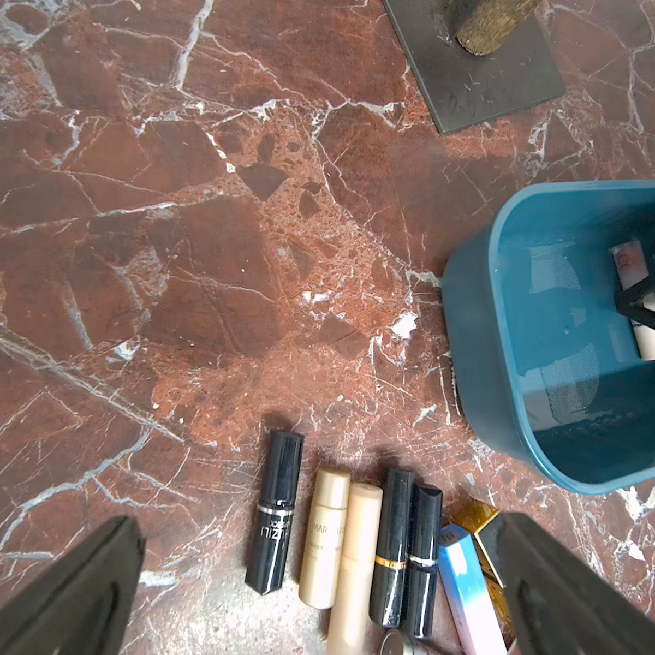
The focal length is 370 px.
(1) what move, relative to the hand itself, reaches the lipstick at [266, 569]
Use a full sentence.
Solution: The fingertips will meet the lipstick at [266, 569] after a gripper-frame move of 2.6cm left, 10.4cm down and 5.4cm forward.
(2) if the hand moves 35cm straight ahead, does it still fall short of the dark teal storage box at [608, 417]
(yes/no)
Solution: No.
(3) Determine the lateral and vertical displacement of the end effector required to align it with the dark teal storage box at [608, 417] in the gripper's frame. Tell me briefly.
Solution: It's 22.6cm right and 9.9cm down in the gripper's frame.
